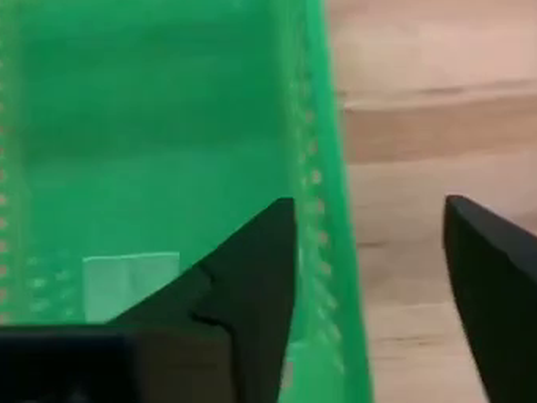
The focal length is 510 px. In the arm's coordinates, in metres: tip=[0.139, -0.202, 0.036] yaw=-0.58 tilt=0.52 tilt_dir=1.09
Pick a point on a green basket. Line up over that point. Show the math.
Green basket: at (73, 115)
Going straight down, the gripper lands at: (372, 215)
Gap right in the picture ≈ -0.095 m
Gap up in the picture ≈ 0.030 m
Picture right, in the arm's axes = (cos(yaw), sin(yaw)) = (cos(-0.58), sin(-0.58)) = (0.836, -0.548)
Picture up, in the arm's axes = (-sin(yaw), cos(yaw)) = (0.548, 0.836)
Move = gap right × picture right + gap up × picture up = -0.095 × (0.836, -0.548) + 0.030 × (0.548, 0.836) = (-0.063, 0.077) m
Target = tip + move = (0.139, -0.202) + (-0.063, 0.077) = (0.076, -0.125) m
Distance to move = √((-0.063)² + 0.077²) = 0.099 m
Lined up before the move (within 0.02 m)? 0.099 ≥ 0.02, so no
